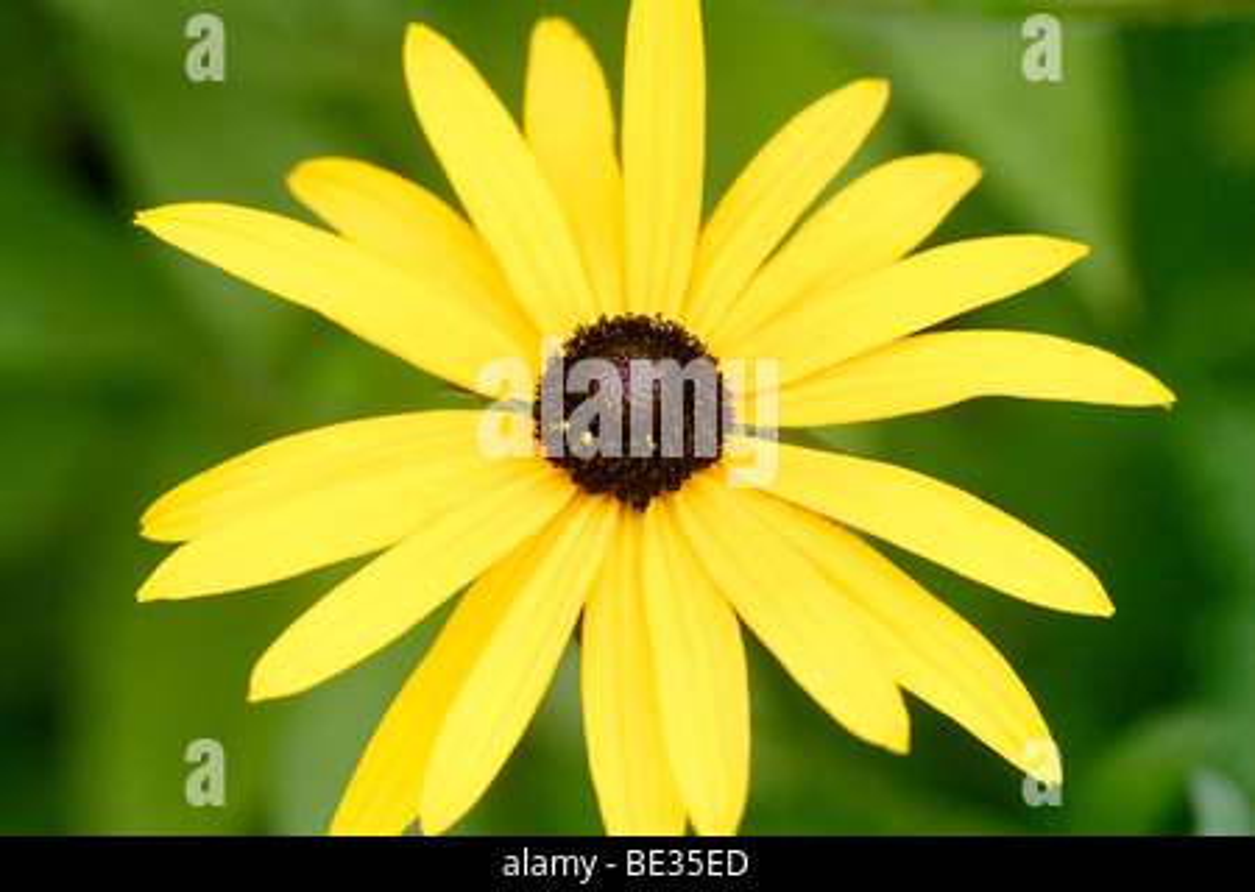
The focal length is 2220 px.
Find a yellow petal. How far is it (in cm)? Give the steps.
Position in the image: (963, 377)
Endpoints: (751, 400), (1153, 377)
Apparent size = √((1153 - 751)² + (400 - 377)²) = 403 px
Actual size ≈ 3.2 cm
Depth = focal length · actual size / apparent size = 2220 · 3.2 / 403 = 17.6 cm
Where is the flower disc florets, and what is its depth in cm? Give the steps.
Position in the image: (631, 408)
Endpoints: (534, 411), (729, 402)
Apparent size = √((729 - 534)² + (411 - 402)²) = 195 px
Actual size ≈ 1.6 cm
Depth = focal length · actual size / apparent size = 2220 · 1.6 / 195 = 18.2 cm
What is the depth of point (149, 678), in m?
0.233
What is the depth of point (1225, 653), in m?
0.234
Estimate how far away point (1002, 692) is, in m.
0.171
